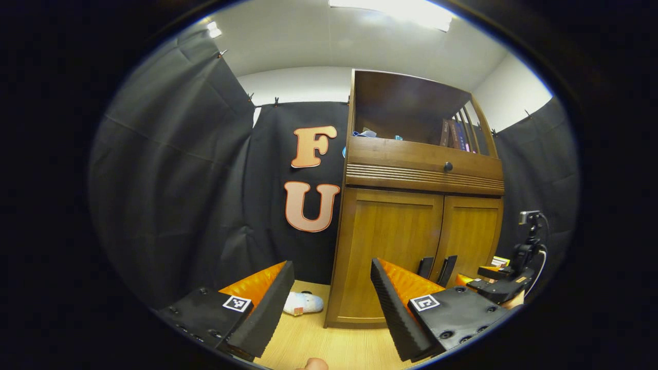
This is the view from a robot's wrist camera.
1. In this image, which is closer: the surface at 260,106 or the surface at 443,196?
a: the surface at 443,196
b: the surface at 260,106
a: the surface at 443,196
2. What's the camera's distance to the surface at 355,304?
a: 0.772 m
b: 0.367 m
b: 0.367 m
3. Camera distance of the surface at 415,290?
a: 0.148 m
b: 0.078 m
b: 0.078 m
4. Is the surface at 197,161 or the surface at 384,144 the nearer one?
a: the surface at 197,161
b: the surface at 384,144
b: the surface at 384,144
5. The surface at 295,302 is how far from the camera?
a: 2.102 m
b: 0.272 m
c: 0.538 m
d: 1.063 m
c: 0.538 m
